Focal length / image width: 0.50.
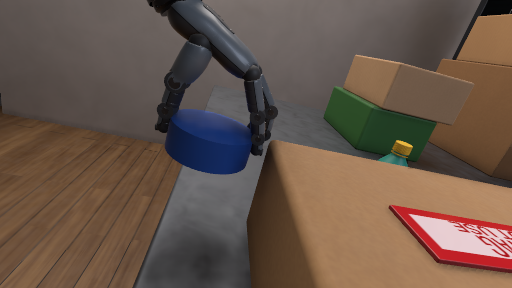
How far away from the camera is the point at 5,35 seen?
1772 mm

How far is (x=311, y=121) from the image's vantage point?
3.323 ft

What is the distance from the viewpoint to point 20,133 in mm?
1774

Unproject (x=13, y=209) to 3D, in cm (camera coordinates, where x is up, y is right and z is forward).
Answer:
(-29.3, -108.5, 118.9)

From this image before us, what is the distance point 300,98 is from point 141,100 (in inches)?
47.77

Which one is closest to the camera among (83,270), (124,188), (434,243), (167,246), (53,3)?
(434,243)

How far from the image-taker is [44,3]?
1718mm

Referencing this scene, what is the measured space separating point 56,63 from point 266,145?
1.945m

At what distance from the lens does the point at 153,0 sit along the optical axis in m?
0.258

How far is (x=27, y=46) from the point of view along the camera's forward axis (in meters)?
1.806

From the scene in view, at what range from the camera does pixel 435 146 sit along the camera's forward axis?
1157 mm

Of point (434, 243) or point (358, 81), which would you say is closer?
point (434, 243)

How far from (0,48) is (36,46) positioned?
236 millimetres

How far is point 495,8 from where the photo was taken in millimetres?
1533

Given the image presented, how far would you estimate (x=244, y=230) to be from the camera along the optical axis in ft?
1.158

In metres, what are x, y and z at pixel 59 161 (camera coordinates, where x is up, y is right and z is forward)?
(-0.105, -1.181, 1.597)

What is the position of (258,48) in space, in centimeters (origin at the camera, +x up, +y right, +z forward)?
(68.9, 1.8, 191.7)

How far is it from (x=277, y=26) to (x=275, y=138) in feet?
4.610

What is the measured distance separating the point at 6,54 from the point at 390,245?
99.34 inches

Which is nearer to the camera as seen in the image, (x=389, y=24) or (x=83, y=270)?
(x=83, y=270)

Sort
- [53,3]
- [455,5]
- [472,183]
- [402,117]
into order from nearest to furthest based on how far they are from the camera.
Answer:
1. [472,183]
2. [402,117]
3. [53,3]
4. [455,5]

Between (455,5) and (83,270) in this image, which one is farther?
(455,5)

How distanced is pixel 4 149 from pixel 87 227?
88.7 cm
